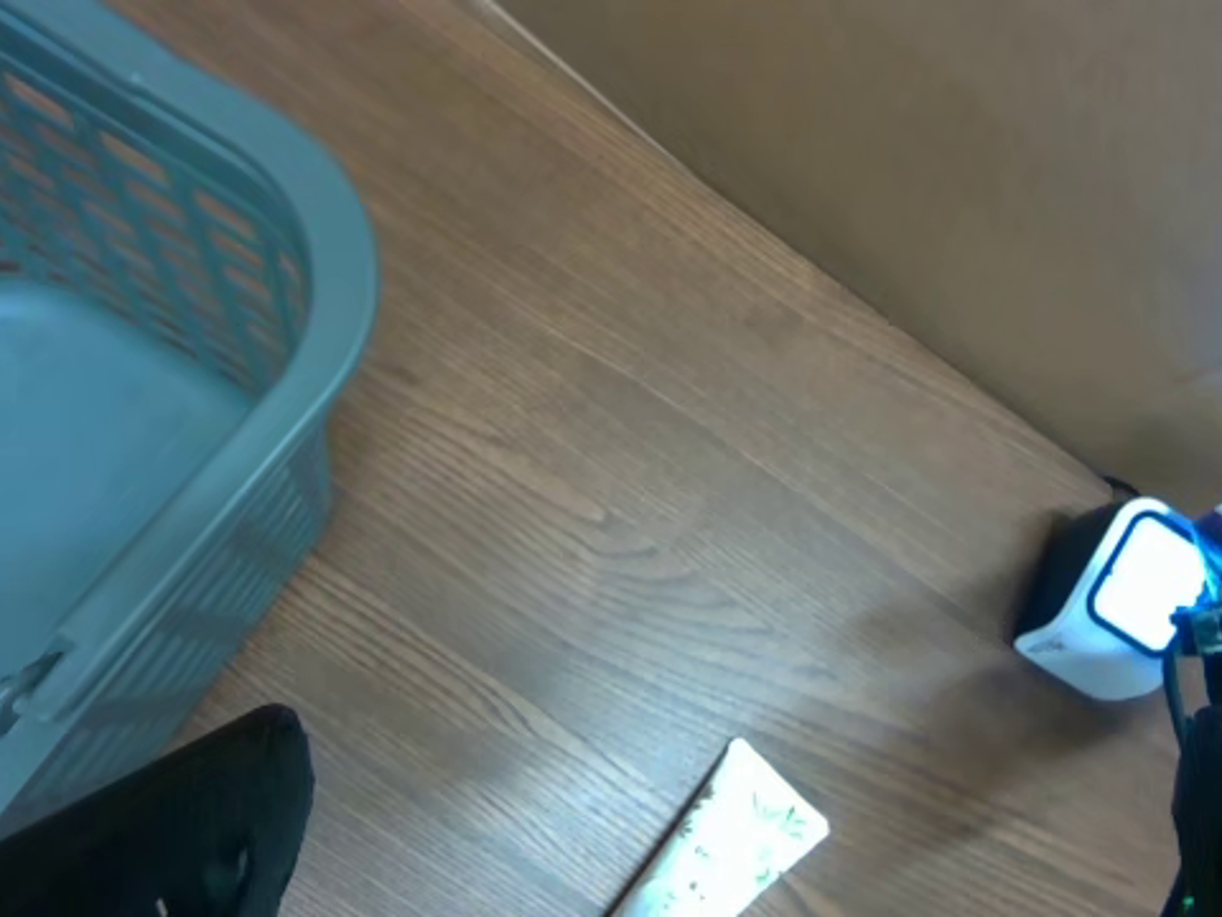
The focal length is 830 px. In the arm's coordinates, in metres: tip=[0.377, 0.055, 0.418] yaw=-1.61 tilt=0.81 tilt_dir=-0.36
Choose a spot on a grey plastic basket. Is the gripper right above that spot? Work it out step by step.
Grey plastic basket: pixel (118, 187)
Where the gripper would land: (496, 725)
Offset right in the image ≈ -0.170 m
Offset up in the image ≈ 0.194 m
Image right, in the arm's axes = (cos(yaw), sin(yaw)) = (cos(-1.61), sin(-1.61)) = (-0.039, -0.999)
Image up, in the arm's axes = (-sin(yaw), cos(yaw)) = (0.999, -0.039)
Move = offset right * image right + offset up * image up = -0.170 * (-0.039, -0.999) + 0.194 * (0.999, -0.039) = (0.200, 0.162) m
Target = tip + move = (0.377, 0.055) + (0.200, 0.162) = (0.577, 0.217) m
Length of the move = sqrt(0.200^2 + 0.162^2) = 0.257 m
Lined up (within 0.02 m)? 0.257 >= 0.02, so no
